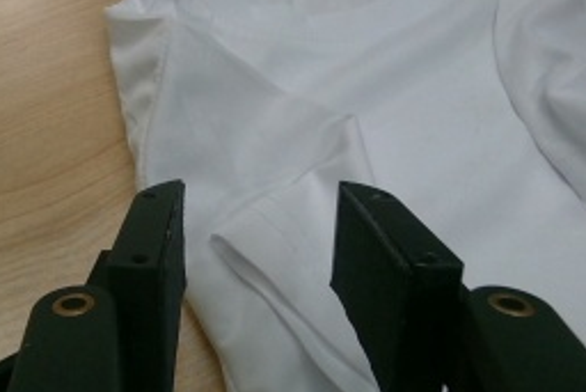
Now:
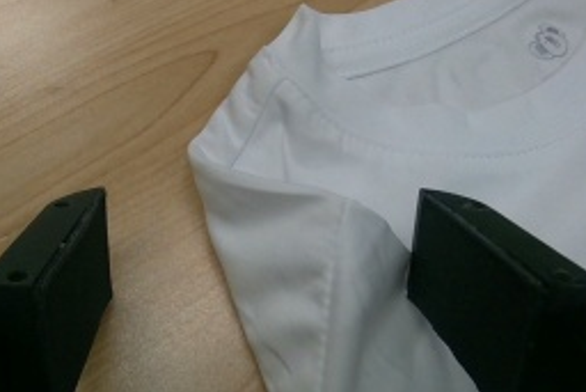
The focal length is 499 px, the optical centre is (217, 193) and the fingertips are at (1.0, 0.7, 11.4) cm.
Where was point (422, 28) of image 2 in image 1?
out of view
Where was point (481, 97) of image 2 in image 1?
[321, 8]
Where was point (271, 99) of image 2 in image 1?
out of view
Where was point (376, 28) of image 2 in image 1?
out of view
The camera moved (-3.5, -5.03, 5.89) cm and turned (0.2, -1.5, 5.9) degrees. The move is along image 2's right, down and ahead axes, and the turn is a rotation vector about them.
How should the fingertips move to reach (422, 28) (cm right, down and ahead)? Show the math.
Match in image 1: out of view, so can't triangulate
Estimated depth ~ 14.9 cm
Right of the camera = (x - centre x) * depth / focal length = (422 - 217) * 14.9 / 499 = 6.1 cm
Down from the camera = (y - centre y) * depth / focal length = (28 - 193) * 14.9 / 499 = -4.9 cm
Offset = (right, down, depth) - fingertips = (6.1, -4.9, 14.9) - (1.0, 0.7, 11.4) = (5.1, -5.6, 3.5) cm
If I closed now, would that point be between the fingertips? no
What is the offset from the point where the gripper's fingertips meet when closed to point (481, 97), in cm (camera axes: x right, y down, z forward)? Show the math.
Match in image 1: (321, 8)
Lens distortion: small
Corrected for the turn = (321, 8) rotated by (-0.2, 1.5, -5.9) degrees = (315, -1)
Parallax in x = 315 - 481 = -166 px
Pixels from centre = 315 - 217 = 98 px
Depth = (focal length * move right - pixels from centre * move ahead) / parallax = (499 * (-3.5) - 98 * 5.89) / (-166) = (-1746.5 - 577.22) / (-166) = -2323.72 / (-166) = 14.0 cm
Right of the camera = (x - centre x) * depth / focal length = (481 - 217) * 14.0 / 499 = 7.4 cm
Down from the camera = (y - centre y) * depth / focal length = (97 - 193) * 14.0 / 499 = -2.7 cm
Offset = (right, down, depth) - fingertips = (7.4, -2.7, 14.0) - (1.0, 0.7, 11.4) = (6.4, -3.4, 2.6) cm
If I closed now, would that point be between the fingertips? no
